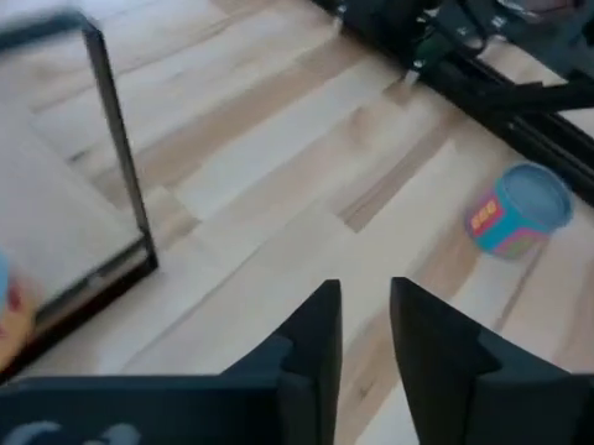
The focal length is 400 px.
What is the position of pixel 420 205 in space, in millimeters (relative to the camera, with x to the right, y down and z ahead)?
(109, -15, 348)

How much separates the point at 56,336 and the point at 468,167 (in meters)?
0.362

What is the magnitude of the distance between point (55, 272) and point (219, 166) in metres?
0.147

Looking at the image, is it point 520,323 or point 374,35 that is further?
point 374,35

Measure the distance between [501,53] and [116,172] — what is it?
18.92 inches

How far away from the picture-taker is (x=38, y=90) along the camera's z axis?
0.337m

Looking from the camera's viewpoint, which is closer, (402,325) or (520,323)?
(402,325)

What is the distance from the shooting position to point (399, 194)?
350mm

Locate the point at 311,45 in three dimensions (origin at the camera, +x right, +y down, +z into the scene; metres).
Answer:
(0.016, -0.193, 0.436)

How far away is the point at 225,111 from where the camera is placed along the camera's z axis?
36.3cm

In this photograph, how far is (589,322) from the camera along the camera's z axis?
31.6cm

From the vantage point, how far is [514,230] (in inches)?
11.88

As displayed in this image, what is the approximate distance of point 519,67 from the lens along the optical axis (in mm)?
493

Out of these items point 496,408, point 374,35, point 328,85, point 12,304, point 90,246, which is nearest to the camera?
point 496,408

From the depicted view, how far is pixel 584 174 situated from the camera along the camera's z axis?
385 millimetres

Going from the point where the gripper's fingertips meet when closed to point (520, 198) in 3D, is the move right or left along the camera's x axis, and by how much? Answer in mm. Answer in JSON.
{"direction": "right", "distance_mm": 159}

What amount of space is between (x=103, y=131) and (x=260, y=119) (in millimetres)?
127

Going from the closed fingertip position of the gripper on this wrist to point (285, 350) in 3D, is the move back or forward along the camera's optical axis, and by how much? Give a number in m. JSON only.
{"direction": "back", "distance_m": 0.042}

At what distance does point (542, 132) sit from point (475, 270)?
0.193 m

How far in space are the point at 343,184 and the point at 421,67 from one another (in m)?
0.177

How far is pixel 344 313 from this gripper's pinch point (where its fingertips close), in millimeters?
182

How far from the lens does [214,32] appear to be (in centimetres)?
41.6

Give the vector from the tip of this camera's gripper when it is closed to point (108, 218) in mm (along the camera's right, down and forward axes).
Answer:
(-128, -23, 134)

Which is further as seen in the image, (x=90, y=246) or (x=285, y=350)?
(x=90, y=246)

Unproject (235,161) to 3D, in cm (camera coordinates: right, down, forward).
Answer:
(-5.0, -5.1, 33.6)

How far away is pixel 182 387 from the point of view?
0.036 m

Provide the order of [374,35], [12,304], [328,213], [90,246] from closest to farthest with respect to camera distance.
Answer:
[12,304]
[90,246]
[328,213]
[374,35]
